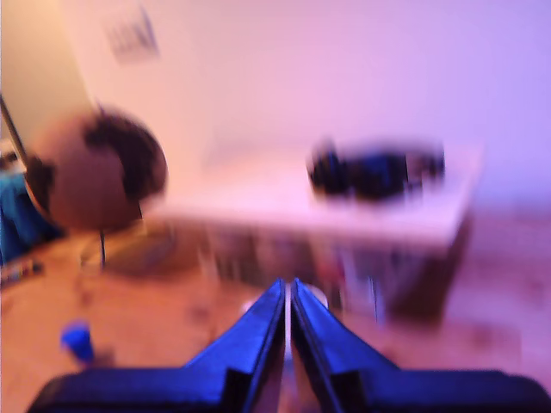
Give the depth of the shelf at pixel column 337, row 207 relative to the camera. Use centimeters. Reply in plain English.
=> The z-distance from the camera to the shelf at pixel column 337, row 207 is 48.6 cm.
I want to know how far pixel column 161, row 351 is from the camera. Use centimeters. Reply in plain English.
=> Along the camera's viewing axis, pixel column 161, row 351 is 50.8 cm out.
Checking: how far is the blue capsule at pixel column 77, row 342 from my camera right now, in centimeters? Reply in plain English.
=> The distance from the camera to the blue capsule at pixel column 77, row 342 is 49.6 cm.
